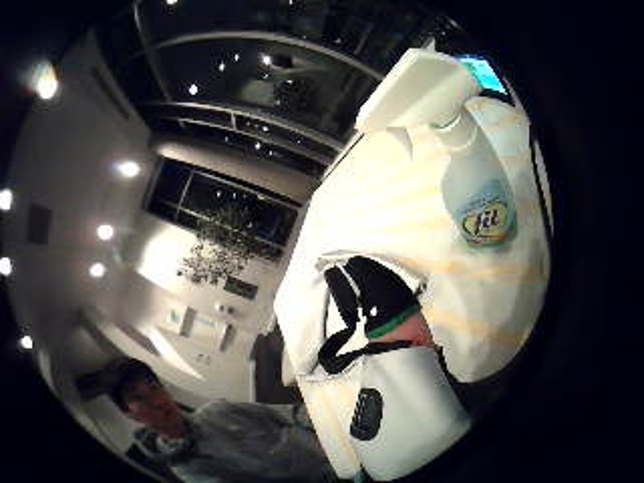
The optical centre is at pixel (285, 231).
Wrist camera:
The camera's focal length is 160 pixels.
Q1. Depth reading at the point at (268, 137)? Measure in centimetres. Round it. Say it as you would aloud.
A1. Two hundred thirty-six centimetres.

Q2. Is the point at (214, 331) less than 100 centimetres from the camera?
A2. No.

Q3. the point at (180, 200) vs the point at (333, 206), which is further away
A3. The point at (180, 200).

Q4. Which is farther out, the point at (306, 252) or the point at (198, 353)?
A4. The point at (198, 353).

Q5. Quick check: how far is the point at (333, 206) from the point at (306, 252)? Measure in centimetres. Round it. Say it as you would aloud.
A5. Twenty-seven centimetres.

